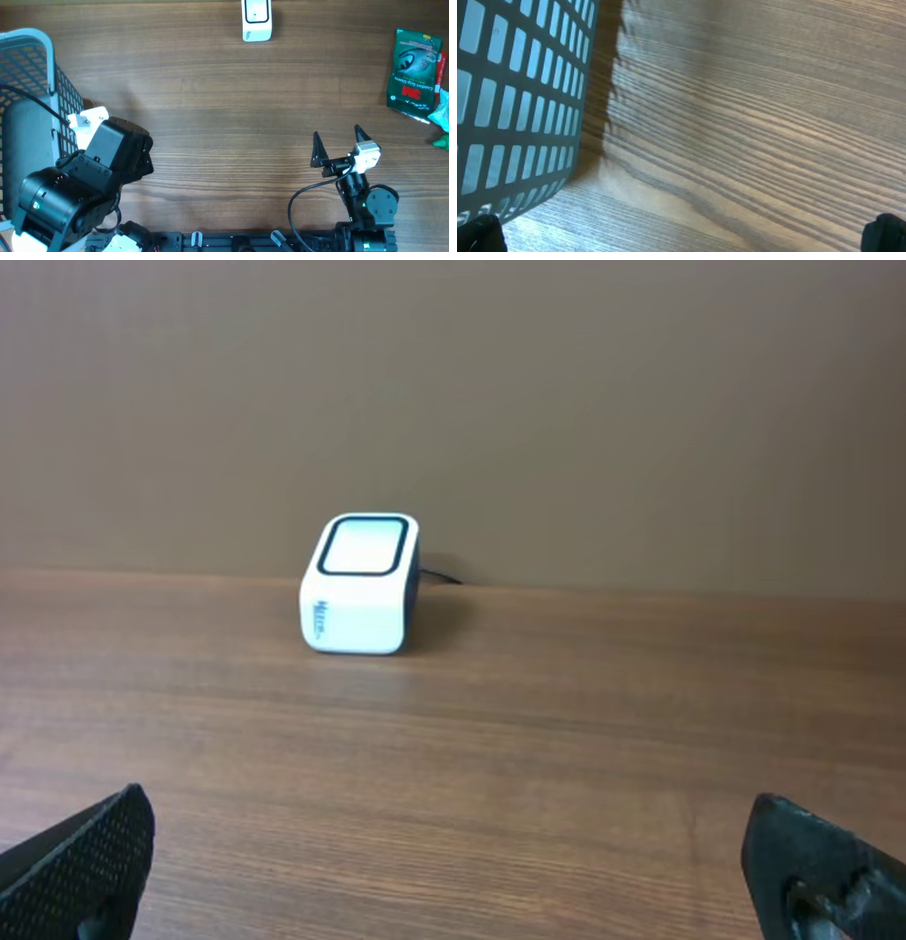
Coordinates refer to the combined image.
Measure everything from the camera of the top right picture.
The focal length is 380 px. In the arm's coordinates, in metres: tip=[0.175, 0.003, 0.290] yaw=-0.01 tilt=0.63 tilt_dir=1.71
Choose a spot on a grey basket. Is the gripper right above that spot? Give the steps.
Grey basket: pixel (490, 64)
Going straight down, the gripper lands at: (720, 180)
Error right in the image ~ -0.120 m
Error up in the image ~ 0.069 m
Image right, in the arm's axes = (cos(yaw), sin(yaw)) = (cos(-0.01), sin(-0.01)) = (1.000, -0.010)
Image up, in the arm's axes = (-sin(yaw), cos(yaw)) = (0.010, 1.000)
Move = error right * image right + error up * image up = -0.120 * (1.000, -0.010) + 0.069 * (0.010, 1.000) = (-0.119, 0.070) m
New position = tip + move = (0.175, 0.003) + (-0.119, 0.070) = (0.056, 0.073) m
Length of the move = sqrt((-0.119)**2 + 0.070**2) = 0.138 m
Lined up (within 0.02 m)? 0.138 >= 0.02, so no
